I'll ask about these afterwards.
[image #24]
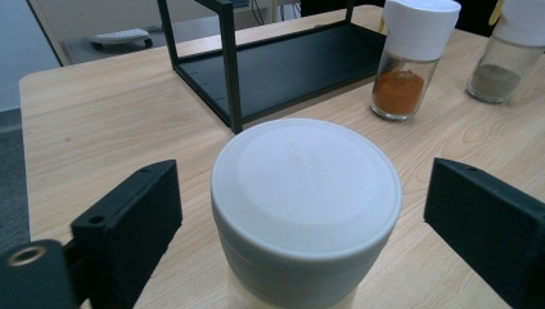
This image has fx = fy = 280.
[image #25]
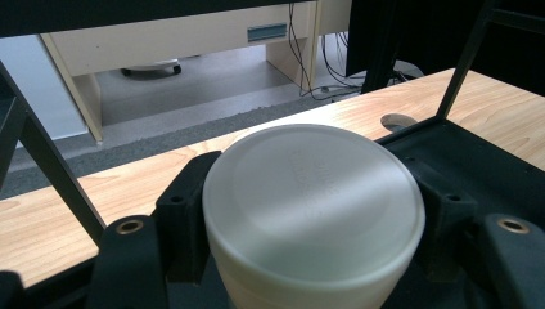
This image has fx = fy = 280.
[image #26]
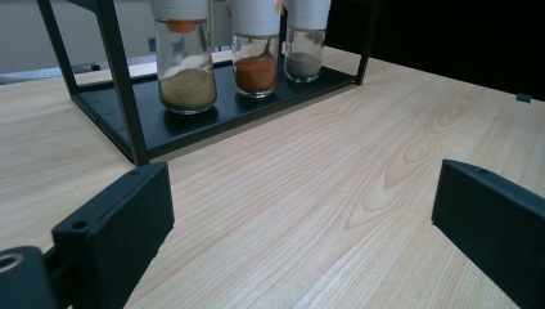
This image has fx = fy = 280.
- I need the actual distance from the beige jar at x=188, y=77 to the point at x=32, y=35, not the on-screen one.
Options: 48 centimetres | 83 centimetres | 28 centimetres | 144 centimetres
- 144 centimetres
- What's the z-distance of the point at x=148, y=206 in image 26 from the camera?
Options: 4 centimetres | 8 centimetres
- 8 centimetres
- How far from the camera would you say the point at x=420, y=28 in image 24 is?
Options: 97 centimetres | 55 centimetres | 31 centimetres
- 31 centimetres
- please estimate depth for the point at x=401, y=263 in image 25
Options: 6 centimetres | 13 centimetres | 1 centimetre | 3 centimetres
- 6 centimetres
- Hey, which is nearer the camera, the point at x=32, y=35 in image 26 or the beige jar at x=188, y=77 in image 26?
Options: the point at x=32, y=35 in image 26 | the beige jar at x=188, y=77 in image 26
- the beige jar at x=188, y=77 in image 26
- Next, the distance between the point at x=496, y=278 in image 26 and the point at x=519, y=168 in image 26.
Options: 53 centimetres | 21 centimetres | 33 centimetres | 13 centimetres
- 33 centimetres
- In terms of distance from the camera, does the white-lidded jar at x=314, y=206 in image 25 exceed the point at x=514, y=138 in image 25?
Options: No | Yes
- No
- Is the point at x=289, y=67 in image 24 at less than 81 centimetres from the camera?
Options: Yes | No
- Yes
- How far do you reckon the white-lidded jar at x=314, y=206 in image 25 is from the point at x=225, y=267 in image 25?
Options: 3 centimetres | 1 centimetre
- 3 centimetres
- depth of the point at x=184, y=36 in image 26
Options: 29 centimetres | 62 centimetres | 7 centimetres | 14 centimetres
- 29 centimetres
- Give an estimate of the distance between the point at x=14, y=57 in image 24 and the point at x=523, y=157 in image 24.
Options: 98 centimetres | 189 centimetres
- 189 centimetres
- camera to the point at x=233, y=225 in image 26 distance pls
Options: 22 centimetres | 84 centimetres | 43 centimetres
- 22 centimetres
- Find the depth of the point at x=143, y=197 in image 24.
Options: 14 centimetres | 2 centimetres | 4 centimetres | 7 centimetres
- 7 centimetres
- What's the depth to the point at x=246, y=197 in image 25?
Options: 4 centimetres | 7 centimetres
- 7 centimetres
